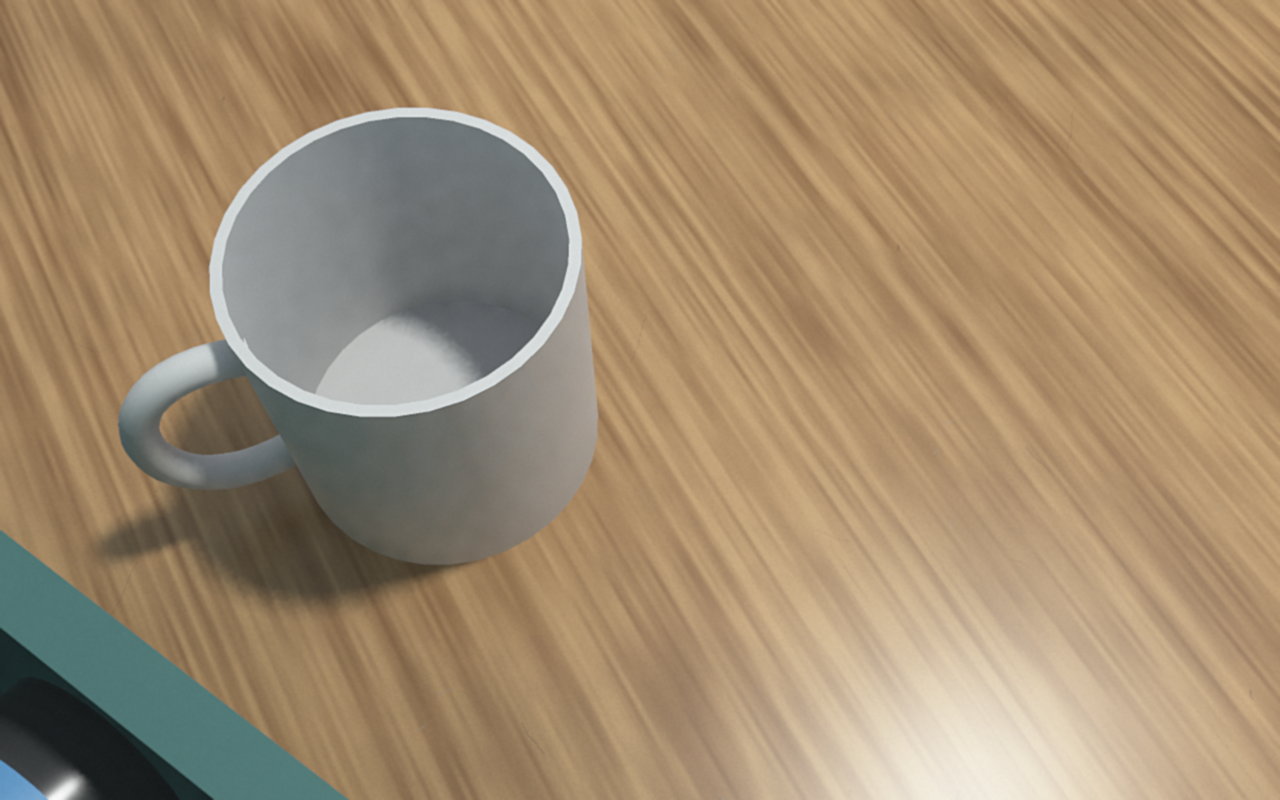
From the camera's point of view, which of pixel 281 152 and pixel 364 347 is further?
pixel 364 347

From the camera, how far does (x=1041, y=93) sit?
1.537ft

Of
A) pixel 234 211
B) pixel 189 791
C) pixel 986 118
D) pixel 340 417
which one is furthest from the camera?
pixel 986 118

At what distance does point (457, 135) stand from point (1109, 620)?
225mm

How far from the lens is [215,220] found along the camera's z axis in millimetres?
448

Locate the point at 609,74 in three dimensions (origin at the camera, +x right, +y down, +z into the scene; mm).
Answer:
(-11, -116, 476)

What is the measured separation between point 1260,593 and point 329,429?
0.861 feet

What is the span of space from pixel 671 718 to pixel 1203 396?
0.192 meters

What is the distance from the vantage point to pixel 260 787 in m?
0.192

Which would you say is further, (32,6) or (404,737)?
(32,6)

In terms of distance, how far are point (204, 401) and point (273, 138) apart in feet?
0.340

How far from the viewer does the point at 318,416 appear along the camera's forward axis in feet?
1.026

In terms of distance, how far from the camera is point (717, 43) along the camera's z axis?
0.482 meters

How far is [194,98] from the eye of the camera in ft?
1.553

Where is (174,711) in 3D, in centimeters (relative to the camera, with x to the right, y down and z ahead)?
(-6.9, 4.6, 19.7)

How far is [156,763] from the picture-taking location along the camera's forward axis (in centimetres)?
36.0

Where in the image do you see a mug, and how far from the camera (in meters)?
(395,315), 0.425 meters

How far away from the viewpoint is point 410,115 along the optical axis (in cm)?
34.8
